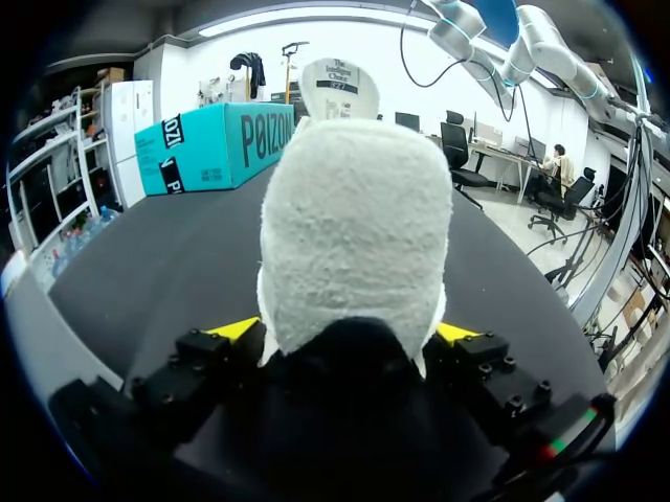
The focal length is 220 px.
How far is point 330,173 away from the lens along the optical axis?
0.150 ft

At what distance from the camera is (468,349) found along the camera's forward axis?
6.1cm

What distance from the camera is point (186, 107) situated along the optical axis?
2.246 meters

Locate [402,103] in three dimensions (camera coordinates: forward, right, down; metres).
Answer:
(2.474, 0.858, -1.959)

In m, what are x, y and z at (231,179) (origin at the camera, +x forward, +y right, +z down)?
(0.341, -0.188, -0.117)

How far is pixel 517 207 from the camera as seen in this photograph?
2445mm

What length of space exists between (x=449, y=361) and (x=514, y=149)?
4.312 metres

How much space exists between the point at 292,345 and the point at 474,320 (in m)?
0.139

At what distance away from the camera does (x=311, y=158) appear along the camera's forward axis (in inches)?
1.80

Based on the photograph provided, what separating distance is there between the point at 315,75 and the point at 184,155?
1.097 feet

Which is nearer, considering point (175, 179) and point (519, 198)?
point (175, 179)

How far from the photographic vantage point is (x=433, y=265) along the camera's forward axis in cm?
5.5

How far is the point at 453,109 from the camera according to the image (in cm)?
244.9

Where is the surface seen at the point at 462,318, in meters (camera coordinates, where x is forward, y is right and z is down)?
(0.138, 0.090, 0.053)

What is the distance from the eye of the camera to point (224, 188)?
1.143 ft

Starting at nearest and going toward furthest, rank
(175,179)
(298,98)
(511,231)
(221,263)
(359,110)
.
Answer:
(359,110)
(221,263)
(175,179)
(511,231)
(298,98)

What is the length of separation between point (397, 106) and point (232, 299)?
125.27 inches

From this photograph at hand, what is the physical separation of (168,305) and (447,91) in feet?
11.703

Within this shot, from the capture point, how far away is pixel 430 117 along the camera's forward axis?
2.559 meters

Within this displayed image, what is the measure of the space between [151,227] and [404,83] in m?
3.234

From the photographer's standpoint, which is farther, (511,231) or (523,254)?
(511,231)

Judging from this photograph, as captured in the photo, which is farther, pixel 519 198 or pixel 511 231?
pixel 519 198

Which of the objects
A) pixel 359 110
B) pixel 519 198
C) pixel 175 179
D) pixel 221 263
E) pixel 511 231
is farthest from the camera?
pixel 519 198
